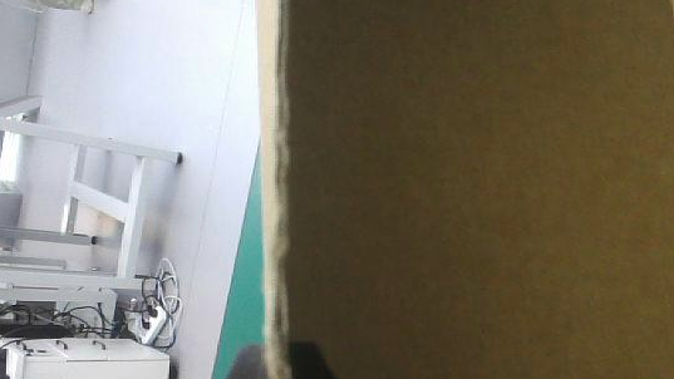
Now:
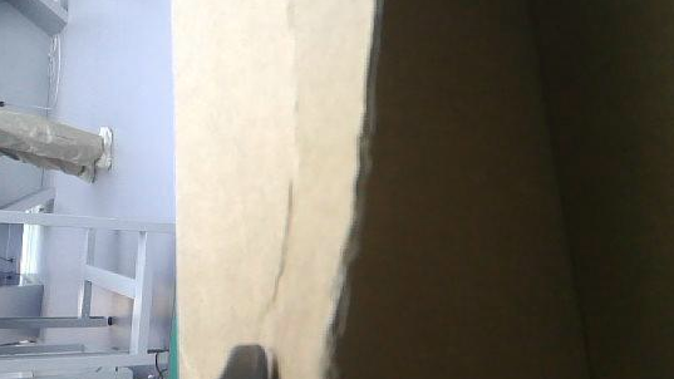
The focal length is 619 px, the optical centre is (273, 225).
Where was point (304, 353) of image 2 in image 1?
moved
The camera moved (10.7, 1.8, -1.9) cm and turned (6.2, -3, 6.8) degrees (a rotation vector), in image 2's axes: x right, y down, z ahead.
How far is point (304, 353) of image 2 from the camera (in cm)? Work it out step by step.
In image 1: it moved, so can't triangulate
Estimated depth ≈ 9.0 cm
